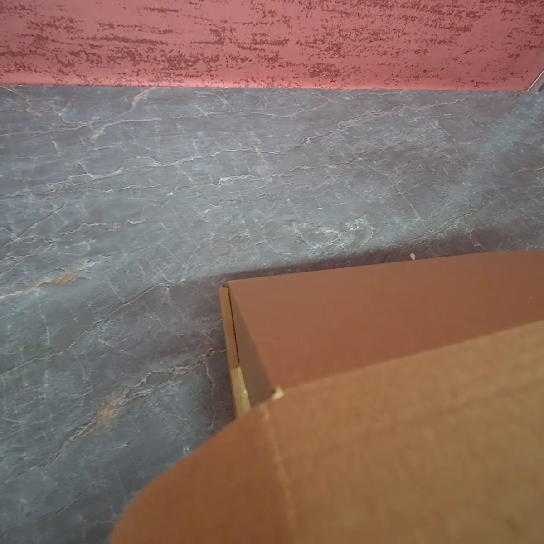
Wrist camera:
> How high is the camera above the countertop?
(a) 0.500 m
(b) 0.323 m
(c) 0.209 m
c
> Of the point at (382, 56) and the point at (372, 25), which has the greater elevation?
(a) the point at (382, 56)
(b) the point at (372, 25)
b
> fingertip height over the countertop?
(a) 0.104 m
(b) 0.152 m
a
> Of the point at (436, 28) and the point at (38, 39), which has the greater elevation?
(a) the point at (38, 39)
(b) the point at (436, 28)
b
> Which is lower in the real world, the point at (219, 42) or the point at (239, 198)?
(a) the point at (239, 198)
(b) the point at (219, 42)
a
